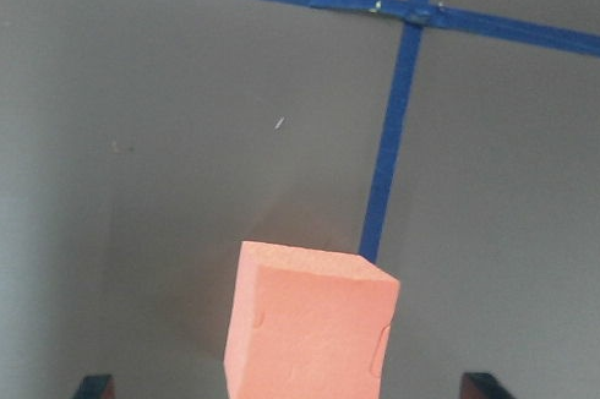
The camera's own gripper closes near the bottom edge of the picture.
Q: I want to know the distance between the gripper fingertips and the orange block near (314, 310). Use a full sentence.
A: The gap between the jaw tips and the orange block near (314, 310) is about 6.9 centimeters.
